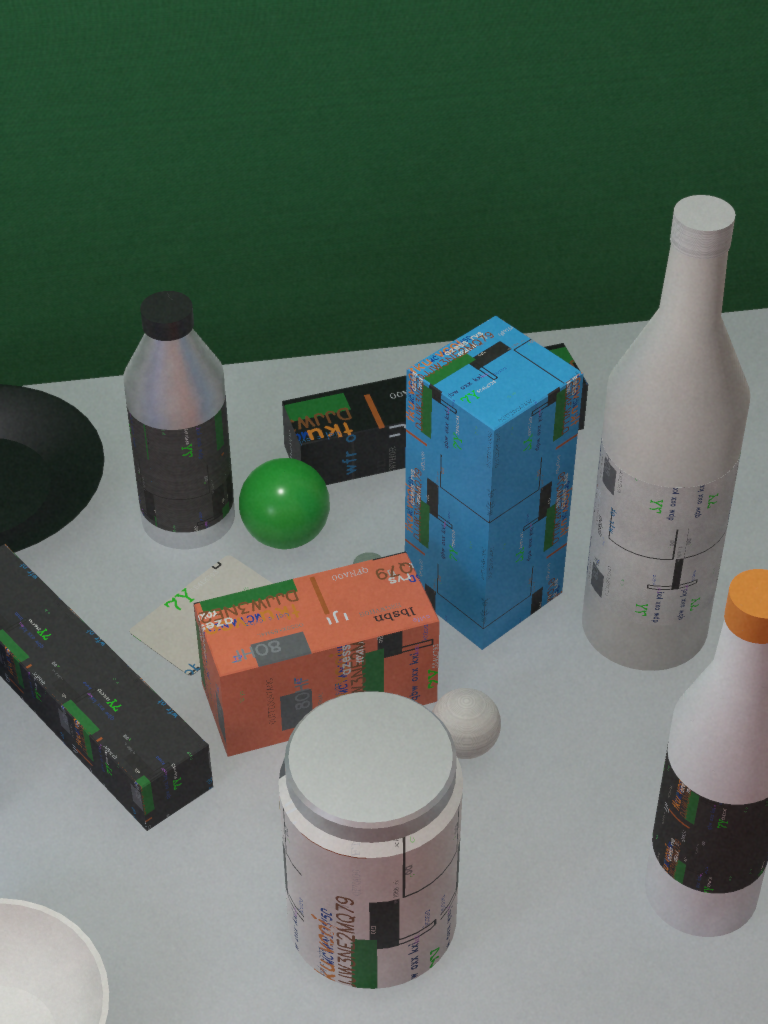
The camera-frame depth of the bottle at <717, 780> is 884 millimeters.
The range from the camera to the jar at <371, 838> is 861 millimeters.
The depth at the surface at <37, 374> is 1431 millimeters.
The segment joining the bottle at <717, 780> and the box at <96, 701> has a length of 352 millimeters.
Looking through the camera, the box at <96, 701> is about 1036 millimeters away.
